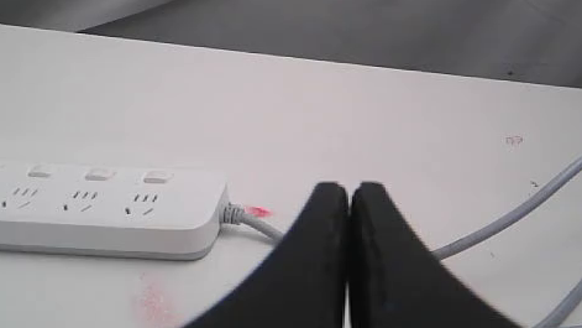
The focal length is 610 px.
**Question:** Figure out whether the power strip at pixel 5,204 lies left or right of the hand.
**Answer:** Left

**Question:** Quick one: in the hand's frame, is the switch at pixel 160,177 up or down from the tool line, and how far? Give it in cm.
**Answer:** Down 14.1 centimetres

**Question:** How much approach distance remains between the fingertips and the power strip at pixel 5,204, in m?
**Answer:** Approx. 0.254 metres

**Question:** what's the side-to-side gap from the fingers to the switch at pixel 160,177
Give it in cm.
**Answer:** Left 12.8 centimetres

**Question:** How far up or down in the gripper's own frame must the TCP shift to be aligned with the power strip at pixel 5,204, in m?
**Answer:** Down 0.140 metres

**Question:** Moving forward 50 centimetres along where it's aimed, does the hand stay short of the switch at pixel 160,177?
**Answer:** No

